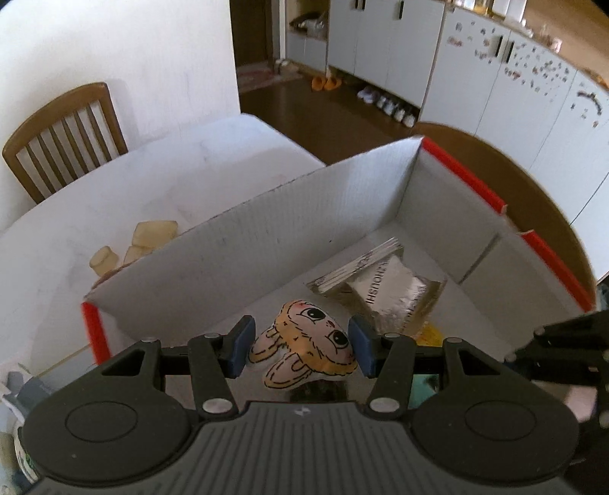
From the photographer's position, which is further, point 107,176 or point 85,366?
point 107,176

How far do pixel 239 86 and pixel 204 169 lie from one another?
224.2 centimetres

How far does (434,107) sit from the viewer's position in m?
1.499

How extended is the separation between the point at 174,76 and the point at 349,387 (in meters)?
1.127

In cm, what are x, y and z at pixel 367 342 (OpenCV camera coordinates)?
(2.6, 3.4, 10.6)

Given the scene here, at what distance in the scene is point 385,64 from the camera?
1.592m

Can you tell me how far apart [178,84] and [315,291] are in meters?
1.059

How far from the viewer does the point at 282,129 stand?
1.708 meters

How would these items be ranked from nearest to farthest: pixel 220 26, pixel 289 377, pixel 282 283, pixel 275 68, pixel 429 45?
1. pixel 289 377
2. pixel 282 283
3. pixel 220 26
4. pixel 429 45
5. pixel 275 68

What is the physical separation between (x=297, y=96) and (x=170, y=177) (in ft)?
6.744

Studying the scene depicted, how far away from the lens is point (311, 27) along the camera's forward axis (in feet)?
6.212

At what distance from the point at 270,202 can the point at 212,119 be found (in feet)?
3.725

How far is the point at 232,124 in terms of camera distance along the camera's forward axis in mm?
402

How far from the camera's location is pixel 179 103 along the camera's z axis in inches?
37.07

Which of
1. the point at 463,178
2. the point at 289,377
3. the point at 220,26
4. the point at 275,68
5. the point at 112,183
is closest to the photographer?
the point at 289,377

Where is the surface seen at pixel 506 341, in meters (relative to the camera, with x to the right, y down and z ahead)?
(0.197, 0.082, 0.214)

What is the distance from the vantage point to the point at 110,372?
0.221 feet

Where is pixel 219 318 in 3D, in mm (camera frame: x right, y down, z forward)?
(-66, 50, 220)

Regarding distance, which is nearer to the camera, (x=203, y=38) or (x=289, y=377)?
(x=289, y=377)

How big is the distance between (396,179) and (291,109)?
6.320 feet

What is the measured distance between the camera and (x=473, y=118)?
4.317 feet

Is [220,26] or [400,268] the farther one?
[220,26]

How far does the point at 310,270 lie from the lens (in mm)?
255
